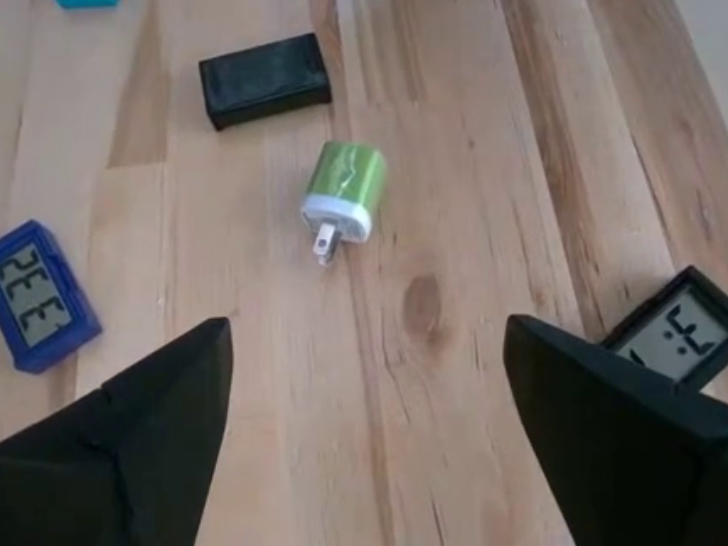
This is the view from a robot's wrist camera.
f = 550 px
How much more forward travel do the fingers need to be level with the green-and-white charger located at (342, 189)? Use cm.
approximately 12.7 cm
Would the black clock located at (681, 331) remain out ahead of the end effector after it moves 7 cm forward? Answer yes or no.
yes
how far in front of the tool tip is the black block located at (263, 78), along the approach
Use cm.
approximately 18.8 cm
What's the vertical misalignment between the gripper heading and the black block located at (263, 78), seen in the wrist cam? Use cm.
up by 3.7 cm
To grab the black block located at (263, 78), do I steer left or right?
left
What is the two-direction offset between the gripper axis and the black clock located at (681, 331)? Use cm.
right by 12.9 cm; down by 5.2 cm
